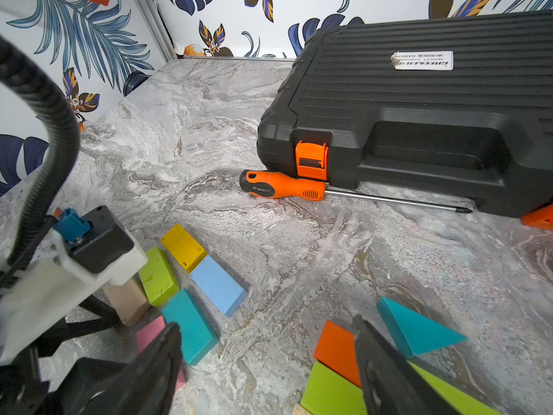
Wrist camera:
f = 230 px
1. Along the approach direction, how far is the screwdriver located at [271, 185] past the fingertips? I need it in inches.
about 8 in
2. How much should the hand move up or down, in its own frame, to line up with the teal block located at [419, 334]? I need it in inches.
3 in down
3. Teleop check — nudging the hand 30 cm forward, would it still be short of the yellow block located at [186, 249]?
no
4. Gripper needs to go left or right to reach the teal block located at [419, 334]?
right
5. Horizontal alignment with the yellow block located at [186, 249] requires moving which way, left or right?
left
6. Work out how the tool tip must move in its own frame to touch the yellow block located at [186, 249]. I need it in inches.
4 in to the left, then 3 in down, then 6 in forward
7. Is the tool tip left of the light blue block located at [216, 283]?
no
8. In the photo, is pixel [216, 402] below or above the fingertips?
below
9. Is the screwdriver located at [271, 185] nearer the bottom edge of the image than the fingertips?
no
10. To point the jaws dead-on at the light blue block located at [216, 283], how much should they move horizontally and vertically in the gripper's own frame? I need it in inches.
2 in to the left, then 4 in down
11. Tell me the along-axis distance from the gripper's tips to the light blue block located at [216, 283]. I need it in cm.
about 12 cm
